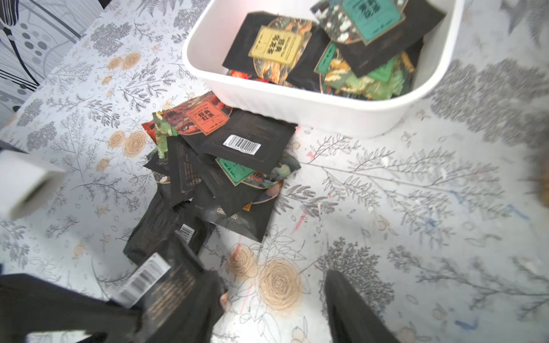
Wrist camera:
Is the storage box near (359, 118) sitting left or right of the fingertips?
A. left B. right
B
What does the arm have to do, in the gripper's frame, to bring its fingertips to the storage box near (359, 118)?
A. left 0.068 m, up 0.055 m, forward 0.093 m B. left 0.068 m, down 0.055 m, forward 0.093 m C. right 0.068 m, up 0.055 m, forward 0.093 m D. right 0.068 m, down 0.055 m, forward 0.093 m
C
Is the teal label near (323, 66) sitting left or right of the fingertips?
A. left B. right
B
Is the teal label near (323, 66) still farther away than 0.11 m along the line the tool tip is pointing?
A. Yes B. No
A
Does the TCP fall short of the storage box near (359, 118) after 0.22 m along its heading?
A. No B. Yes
A
